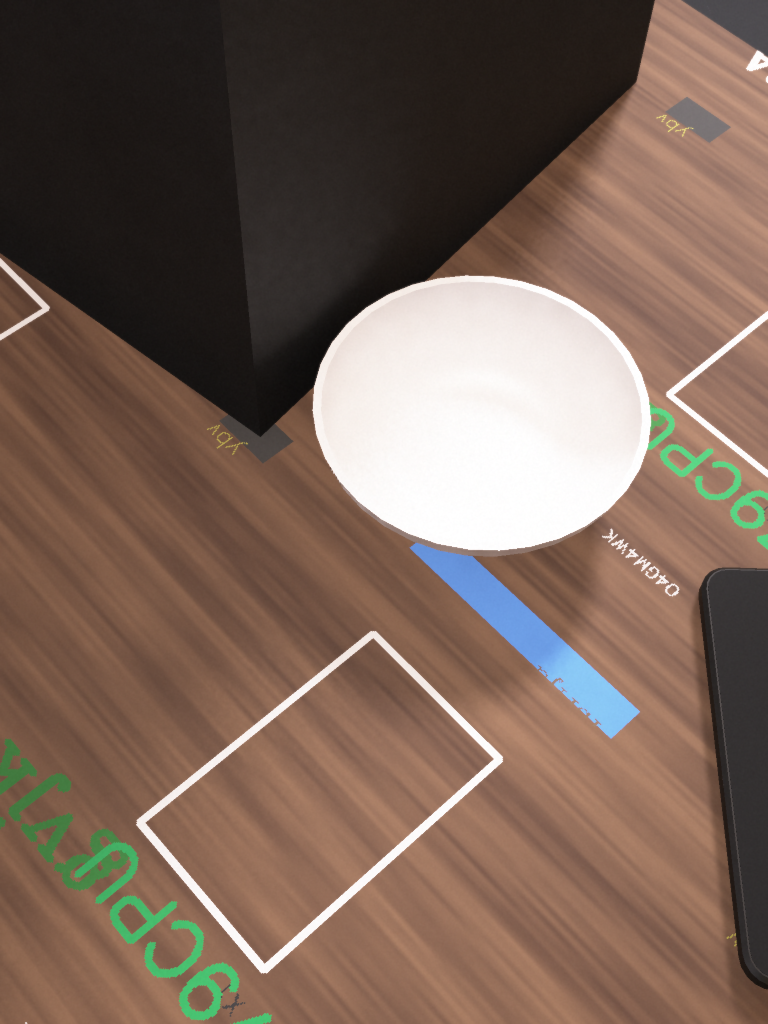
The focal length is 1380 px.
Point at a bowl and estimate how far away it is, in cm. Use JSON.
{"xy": [481, 415], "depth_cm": 52.9}
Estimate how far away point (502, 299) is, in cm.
53.1
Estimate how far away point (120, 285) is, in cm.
51.6
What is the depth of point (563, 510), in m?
0.500
